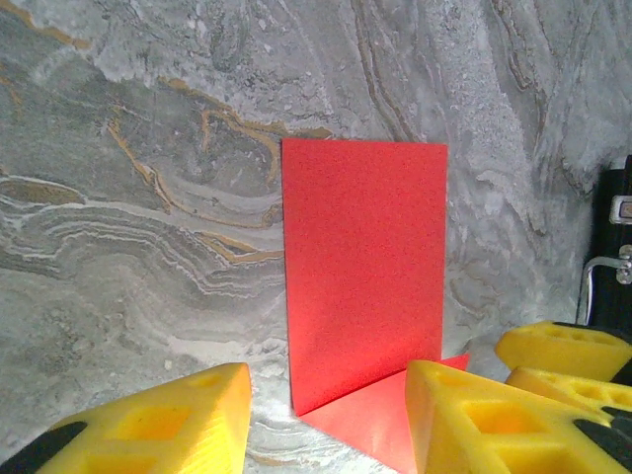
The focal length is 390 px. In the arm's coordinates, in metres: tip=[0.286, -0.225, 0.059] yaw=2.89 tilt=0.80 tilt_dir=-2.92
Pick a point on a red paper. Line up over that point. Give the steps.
Red paper: pixel (365, 201)
Where the gripper would land: (232, 334)
Error right in the image: about 0.062 m
Error up in the image: about 0.042 m
Image right, in the arm's axes = (cos(yaw), sin(yaw)) = (cos(2.89), sin(2.89)) = (-0.969, 0.249)
Image up, in the arm's axes = (-sin(yaw), cos(yaw)) = (-0.249, -0.969)
Move = error right * image right + error up * image up = 0.062 * (-0.969, 0.249) + 0.042 * (-0.249, -0.969) = (-0.071, -0.025) m
Target = tip + move = (0.286, -0.225) + (-0.071, -0.025) = (0.215, -0.250) m
Distance to move = sqrt((-0.071)^2 + (-0.025)^2) = 0.075 m
Lined up before the move (within 0.02 m)? 0.075 >= 0.02, so no
